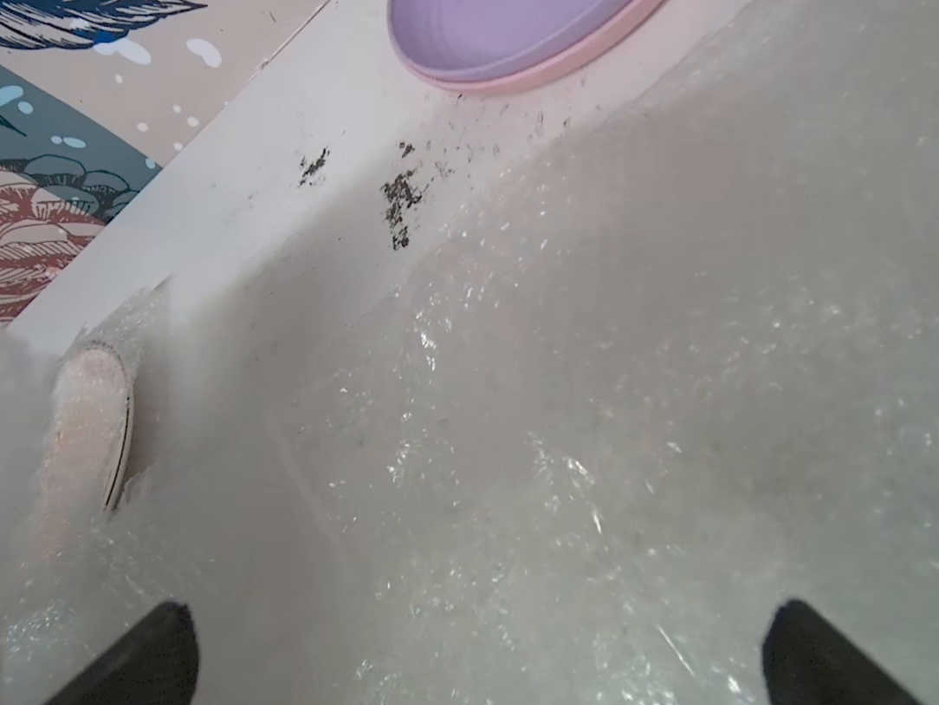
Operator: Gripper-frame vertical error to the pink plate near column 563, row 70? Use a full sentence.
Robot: The TCP, moving up or down in the tool frame to center on the pink plate near column 563, row 70, needs to go 0.054 m up.
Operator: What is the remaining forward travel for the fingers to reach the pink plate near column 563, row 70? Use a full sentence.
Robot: Ignoring sideways offset, the pink plate near column 563, row 70 is ahead of the fingertips along the approach axis by 0.236 m.
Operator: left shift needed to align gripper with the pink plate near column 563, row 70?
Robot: No
